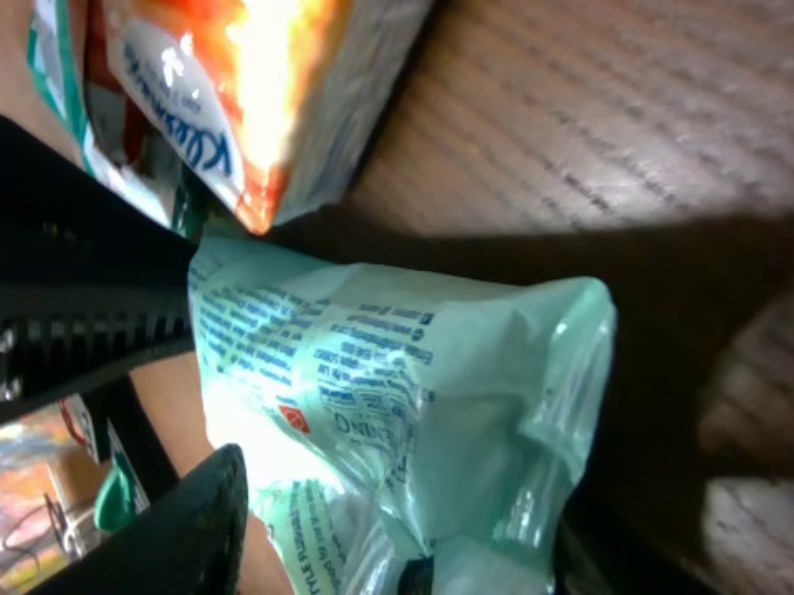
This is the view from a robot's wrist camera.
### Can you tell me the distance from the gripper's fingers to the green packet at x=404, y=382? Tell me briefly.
Distance from the claw tips to the green packet at x=404, y=382 is estimated at 2.6 cm.

